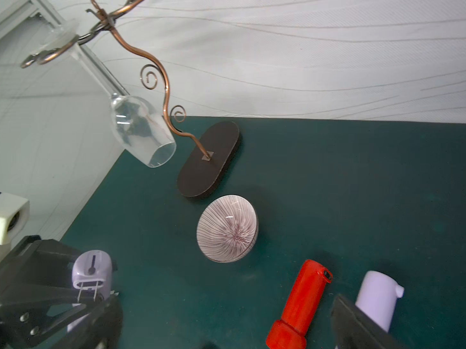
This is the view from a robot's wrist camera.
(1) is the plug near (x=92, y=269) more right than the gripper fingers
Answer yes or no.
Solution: No.
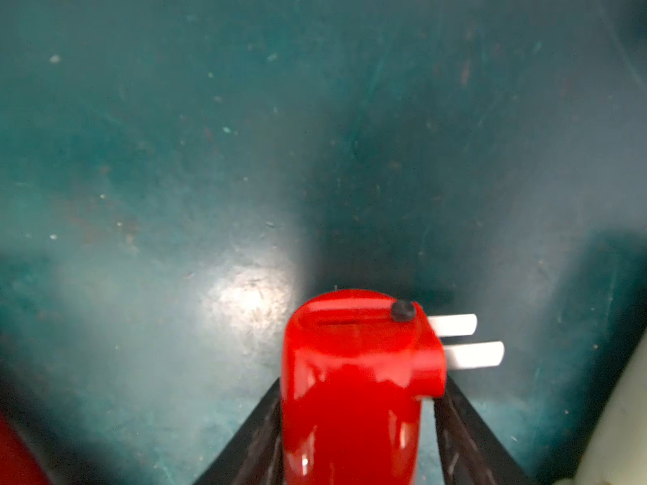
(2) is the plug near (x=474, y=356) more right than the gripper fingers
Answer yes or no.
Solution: Yes.
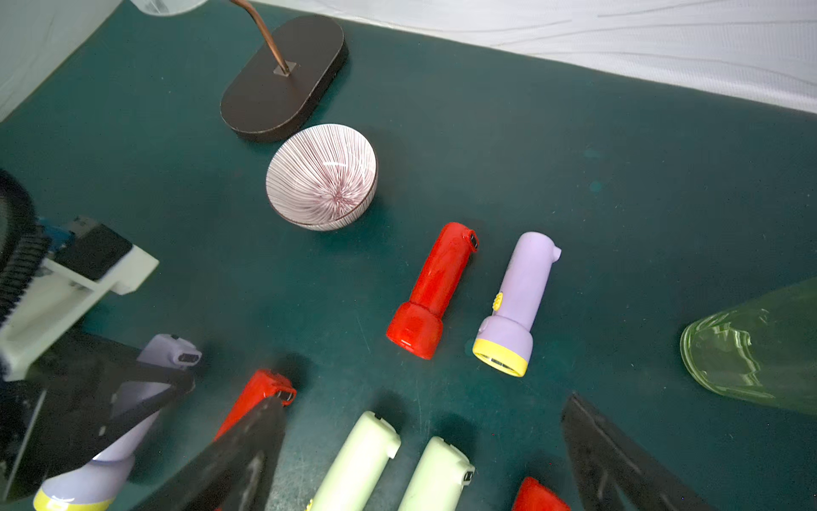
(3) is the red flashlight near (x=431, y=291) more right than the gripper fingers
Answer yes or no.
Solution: Yes.
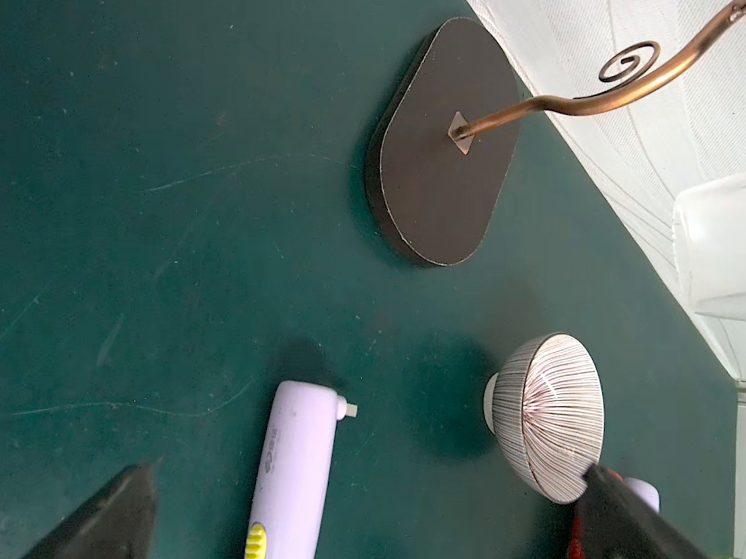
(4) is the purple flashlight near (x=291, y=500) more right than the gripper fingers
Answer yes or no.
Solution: No.
